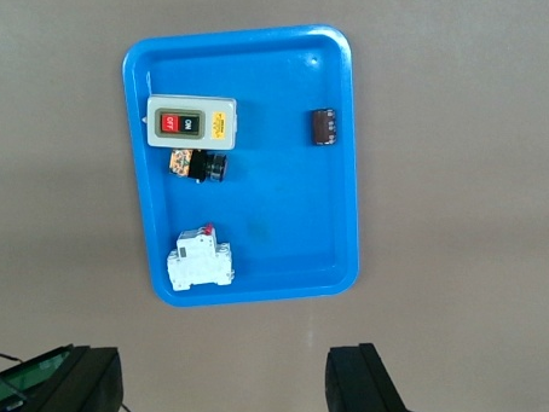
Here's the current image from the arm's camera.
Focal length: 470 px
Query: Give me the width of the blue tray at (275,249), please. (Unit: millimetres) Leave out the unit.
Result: 265
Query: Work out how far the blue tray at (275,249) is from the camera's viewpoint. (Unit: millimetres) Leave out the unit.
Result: 618
